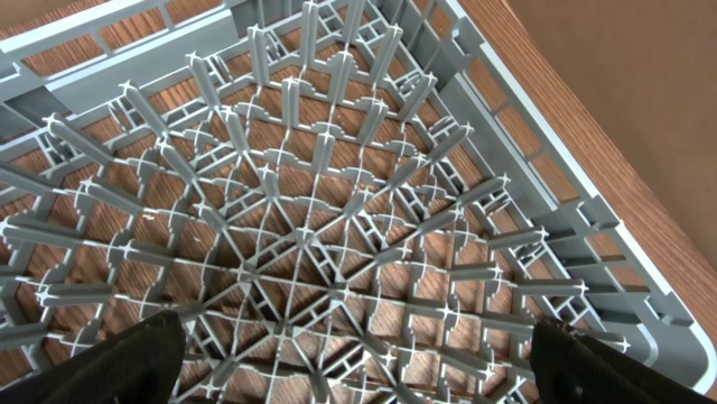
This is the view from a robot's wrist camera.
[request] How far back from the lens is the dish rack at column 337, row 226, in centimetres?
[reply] 35.0
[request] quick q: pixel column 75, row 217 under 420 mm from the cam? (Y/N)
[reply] Y
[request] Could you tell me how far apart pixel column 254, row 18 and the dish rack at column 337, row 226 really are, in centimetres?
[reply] 22.4
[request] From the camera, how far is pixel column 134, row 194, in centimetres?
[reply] 33.2
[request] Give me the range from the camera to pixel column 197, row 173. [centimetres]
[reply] 33.6
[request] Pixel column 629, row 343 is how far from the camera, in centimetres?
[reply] 34.3
